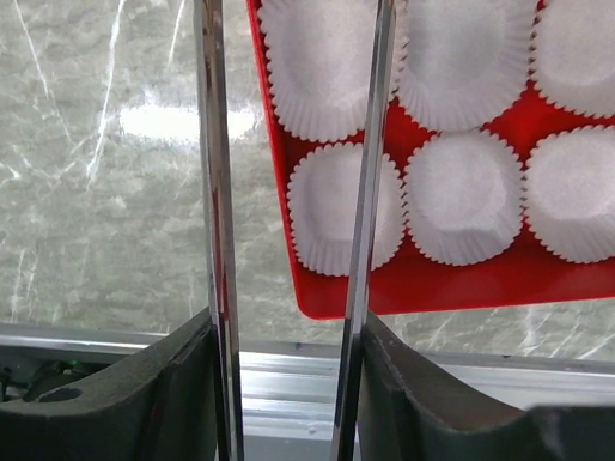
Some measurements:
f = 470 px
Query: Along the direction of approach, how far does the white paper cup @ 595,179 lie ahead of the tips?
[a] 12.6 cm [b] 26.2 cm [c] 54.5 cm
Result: [a] 12.6 cm
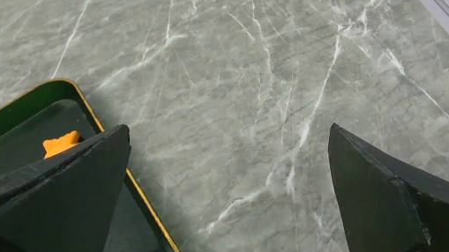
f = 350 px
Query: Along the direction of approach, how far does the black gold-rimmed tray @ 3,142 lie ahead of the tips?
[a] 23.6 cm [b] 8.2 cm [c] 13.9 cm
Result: [b] 8.2 cm
